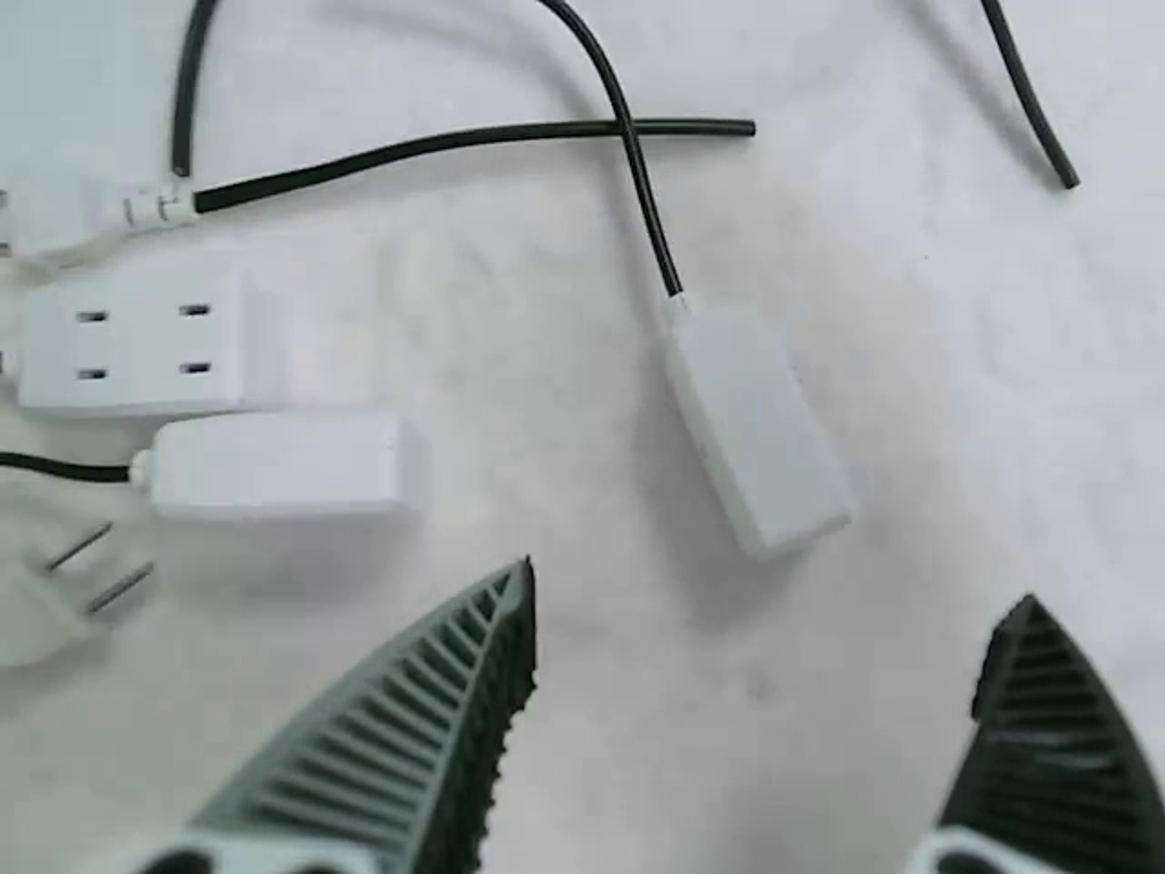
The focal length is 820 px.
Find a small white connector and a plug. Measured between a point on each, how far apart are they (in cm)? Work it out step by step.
Small white connector: at (324, 463), depth ~ 14.8 cm
Plug: at (184, 341), depth ~ 15.9 cm
Gap across the image ~ 3.8 cm
Depth gap = 15.9 - 14.8 = 1.1 cm
Total distance = sqrt(gap across the image**2 + depth gap**2) = sqrt(3.8**2 + 1.1**2) = 4.0 cm
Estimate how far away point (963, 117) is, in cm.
16.8
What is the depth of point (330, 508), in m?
0.15
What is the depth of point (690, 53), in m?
0.17
